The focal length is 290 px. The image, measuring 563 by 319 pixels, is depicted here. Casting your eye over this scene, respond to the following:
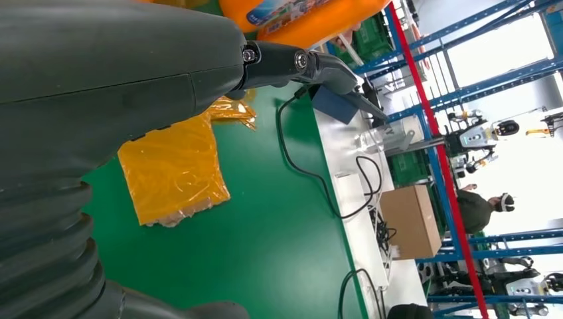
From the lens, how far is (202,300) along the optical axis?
0.300 metres

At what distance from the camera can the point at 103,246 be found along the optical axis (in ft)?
0.773
